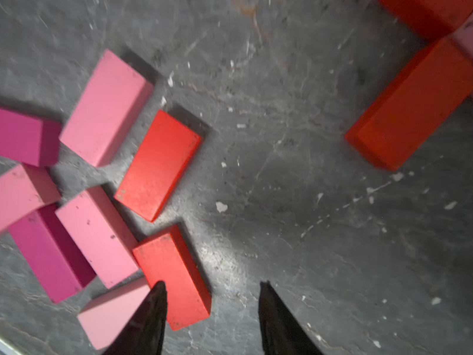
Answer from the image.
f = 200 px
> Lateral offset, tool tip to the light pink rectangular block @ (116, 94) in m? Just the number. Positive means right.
-0.060
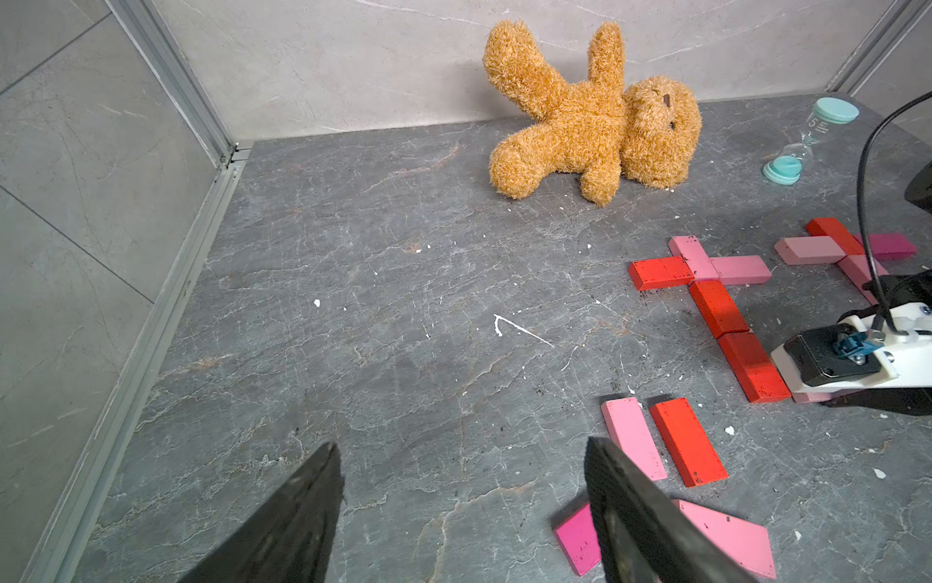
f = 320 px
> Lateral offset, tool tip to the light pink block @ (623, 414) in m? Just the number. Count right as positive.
0.137
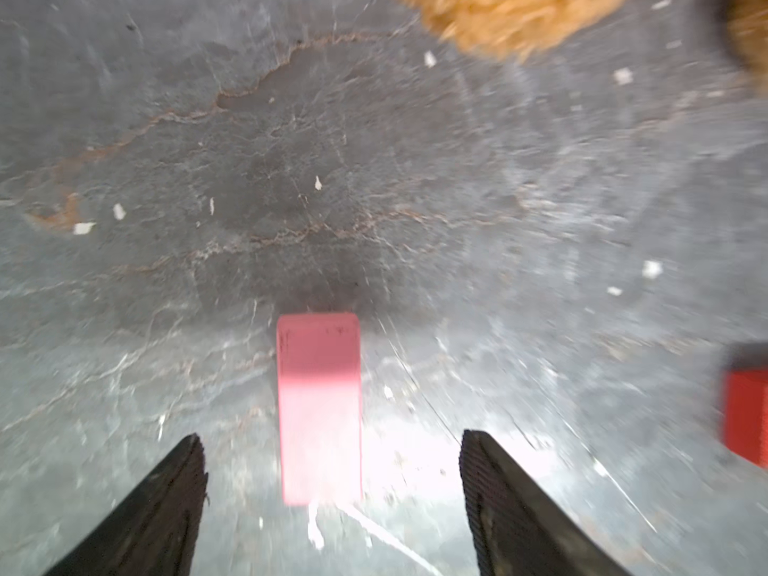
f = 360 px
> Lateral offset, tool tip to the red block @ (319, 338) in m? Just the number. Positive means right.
-0.005
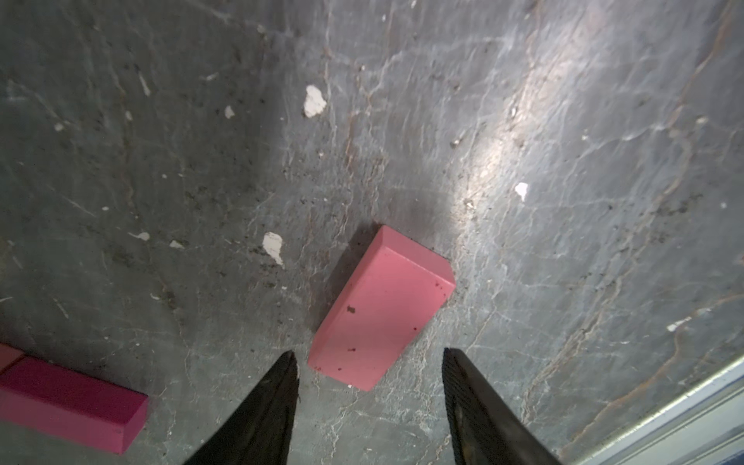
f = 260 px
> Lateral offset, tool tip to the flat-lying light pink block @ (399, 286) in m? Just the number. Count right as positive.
0.009
